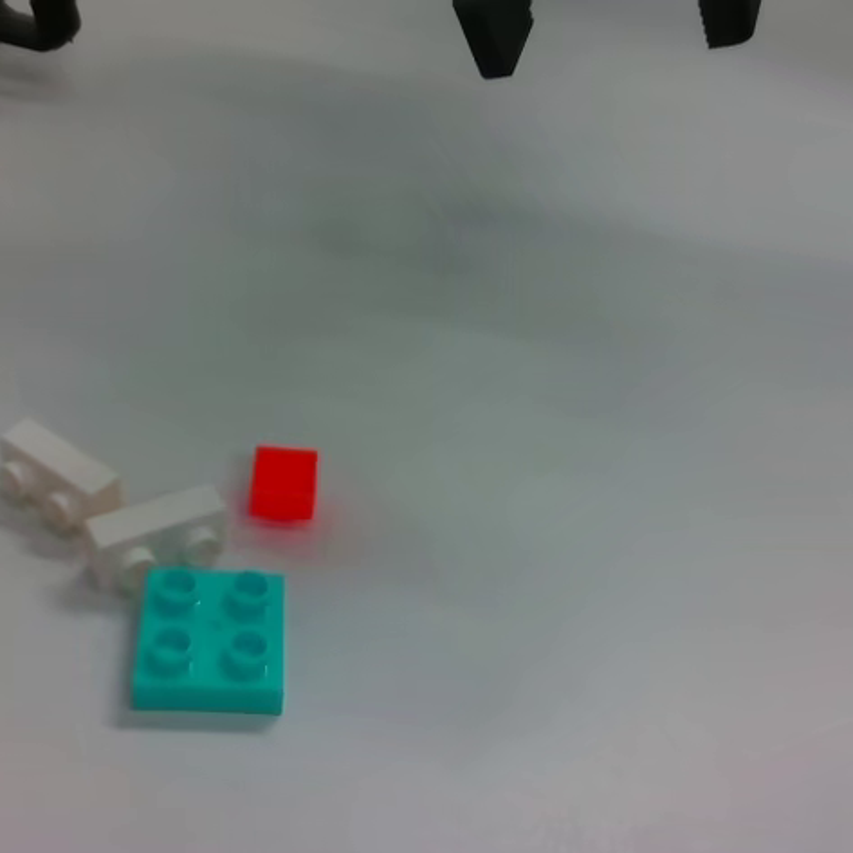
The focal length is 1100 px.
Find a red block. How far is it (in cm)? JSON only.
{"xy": [285, 478], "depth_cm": 26.7}
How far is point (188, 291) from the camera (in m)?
0.340
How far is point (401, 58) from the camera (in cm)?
47.9
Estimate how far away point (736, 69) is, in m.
0.496
